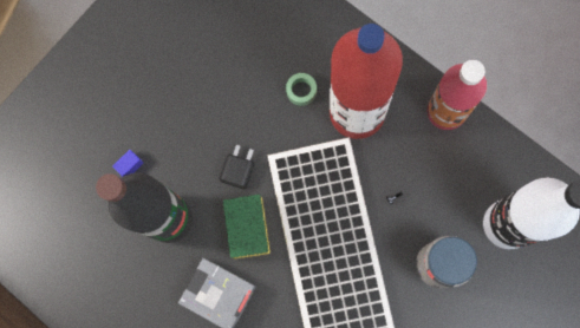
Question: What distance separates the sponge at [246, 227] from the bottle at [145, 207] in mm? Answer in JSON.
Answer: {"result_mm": 213}

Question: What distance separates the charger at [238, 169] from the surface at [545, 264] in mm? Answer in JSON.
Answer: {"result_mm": 486}

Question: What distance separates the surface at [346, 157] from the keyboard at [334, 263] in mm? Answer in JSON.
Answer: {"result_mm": 164}

